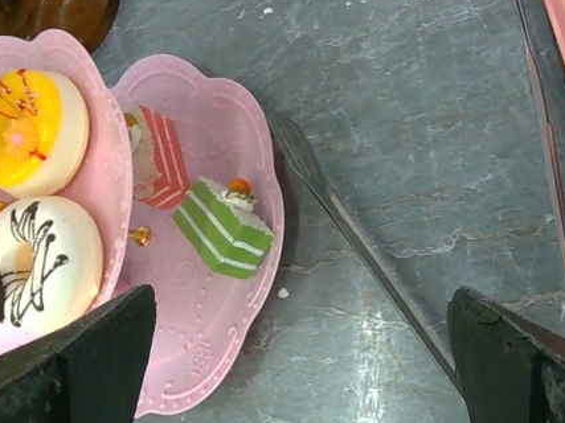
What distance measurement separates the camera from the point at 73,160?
0.267m

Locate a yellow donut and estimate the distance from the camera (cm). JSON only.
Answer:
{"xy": [31, 131], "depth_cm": 25.7}

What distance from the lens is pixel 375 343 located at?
0.285m

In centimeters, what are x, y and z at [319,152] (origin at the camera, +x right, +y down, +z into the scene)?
(2.4, -3.7, 33.1)

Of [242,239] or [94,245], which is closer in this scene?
[94,245]

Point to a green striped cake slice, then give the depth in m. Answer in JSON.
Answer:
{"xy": [222, 226], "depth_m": 0.303}

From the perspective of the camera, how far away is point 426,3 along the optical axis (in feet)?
1.037

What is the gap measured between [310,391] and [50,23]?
42.1 cm

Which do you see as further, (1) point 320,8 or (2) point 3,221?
(1) point 320,8

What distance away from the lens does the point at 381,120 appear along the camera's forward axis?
0.314 meters

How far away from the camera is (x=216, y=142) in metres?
0.368

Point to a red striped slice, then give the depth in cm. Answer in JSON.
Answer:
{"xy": [156, 157], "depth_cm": 35.4}

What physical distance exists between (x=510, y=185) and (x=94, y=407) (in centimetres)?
23.1

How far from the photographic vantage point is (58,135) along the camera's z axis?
10.20 inches

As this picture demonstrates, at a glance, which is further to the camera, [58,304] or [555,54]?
[555,54]

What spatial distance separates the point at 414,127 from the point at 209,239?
13.7cm

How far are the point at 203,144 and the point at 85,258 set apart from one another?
155 millimetres

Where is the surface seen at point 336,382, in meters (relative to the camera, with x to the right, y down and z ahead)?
(0.031, 0.098, 0.291)

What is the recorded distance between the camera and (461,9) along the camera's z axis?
0.997ft

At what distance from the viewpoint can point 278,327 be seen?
31.8 centimetres
